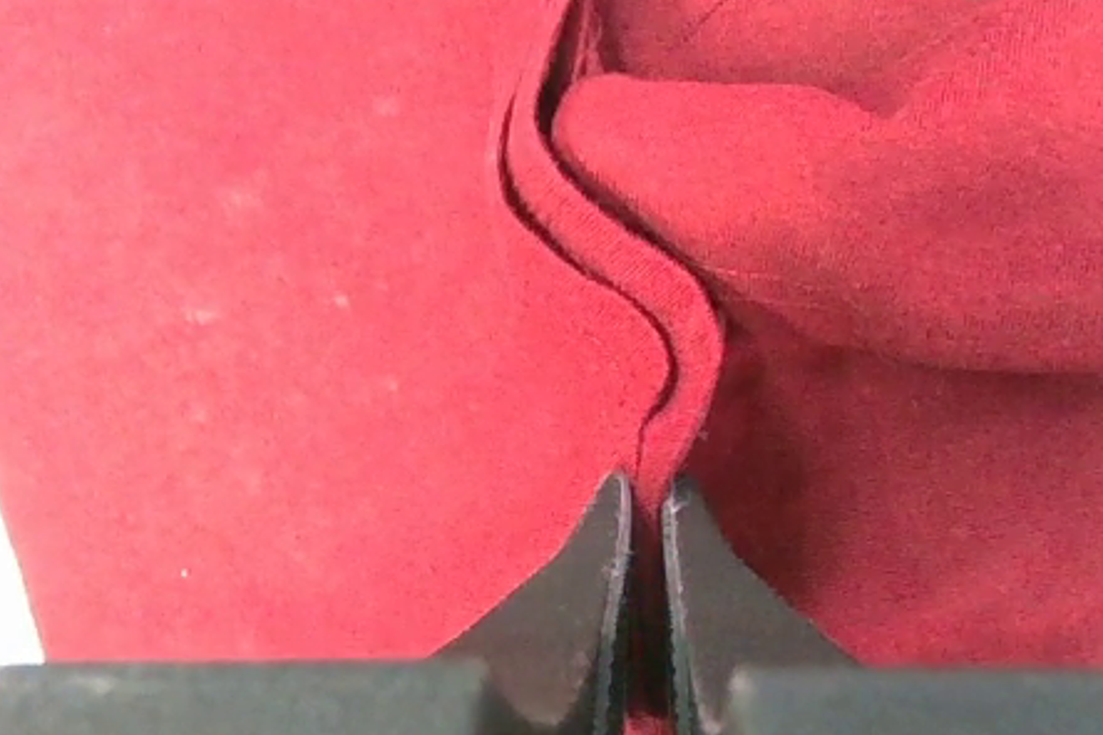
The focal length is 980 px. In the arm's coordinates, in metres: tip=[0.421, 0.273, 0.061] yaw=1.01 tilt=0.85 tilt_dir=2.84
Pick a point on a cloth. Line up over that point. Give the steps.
Cloth: pixel (925, 155)
Going straight down, the gripper lands at: (688, 473)
Gap right in the picture ≈ 0.040 m
Gap up in the picture ≈ 0.051 m
Picture right, in the arm's axes = (cos(yaw), sin(yaw)) = (cos(1.01), sin(1.01)) = (0.532, 0.847)
Picture up, in the arm's axes = (-sin(yaw), cos(yaw)) = (-0.847, 0.532)
Move = gap right × picture right + gap up × picture up = 0.040 × (0.532, 0.847) + 0.051 × (-0.847, 0.532) = (-0.022, 0.061) m
New position = tip + move = (0.421, 0.273) + (-0.022, 0.061) = (0.399, 0.334) m
Length of the move = √((-0.022)² + 0.061²) = 0.065 m
Lined up before the move (within 0.02 m)? 0.065 ≥ 0.02, so no
